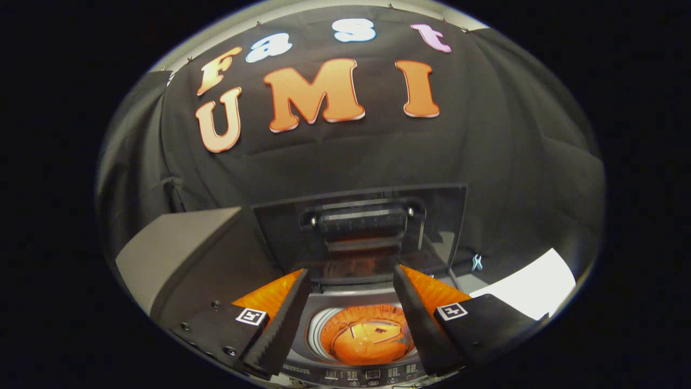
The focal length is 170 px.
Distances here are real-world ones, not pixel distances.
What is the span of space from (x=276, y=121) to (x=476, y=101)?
3.044ft

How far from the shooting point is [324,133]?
2.046ft

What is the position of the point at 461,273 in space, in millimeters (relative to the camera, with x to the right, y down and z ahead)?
(881, 696, 1038)

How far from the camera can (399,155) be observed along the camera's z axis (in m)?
0.67

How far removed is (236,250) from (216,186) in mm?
685

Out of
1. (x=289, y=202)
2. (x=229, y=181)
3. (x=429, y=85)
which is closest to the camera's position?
(x=289, y=202)

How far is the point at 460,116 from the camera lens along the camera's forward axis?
22.82 inches

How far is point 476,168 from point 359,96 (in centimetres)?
66.0

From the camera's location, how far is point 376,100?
572 mm

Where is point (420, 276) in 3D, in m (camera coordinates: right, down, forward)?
(0.056, 0.073, 0.117)

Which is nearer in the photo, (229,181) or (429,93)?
(429,93)

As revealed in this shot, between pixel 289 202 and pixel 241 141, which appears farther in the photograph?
pixel 241 141

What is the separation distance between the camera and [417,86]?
53.5 cm

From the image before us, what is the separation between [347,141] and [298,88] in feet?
1.09

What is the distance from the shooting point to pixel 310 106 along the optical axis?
573 mm

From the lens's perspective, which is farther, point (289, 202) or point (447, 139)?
point (447, 139)

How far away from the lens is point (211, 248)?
0.601 ft

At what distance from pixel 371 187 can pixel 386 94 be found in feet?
1.47

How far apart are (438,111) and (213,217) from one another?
85.4 centimetres

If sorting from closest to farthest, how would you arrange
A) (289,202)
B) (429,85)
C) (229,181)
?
(289,202) → (429,85) → (229,181)

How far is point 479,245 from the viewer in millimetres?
894

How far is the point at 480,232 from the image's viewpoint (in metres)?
0.85

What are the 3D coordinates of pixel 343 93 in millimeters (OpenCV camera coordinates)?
(-28, -457, 555)
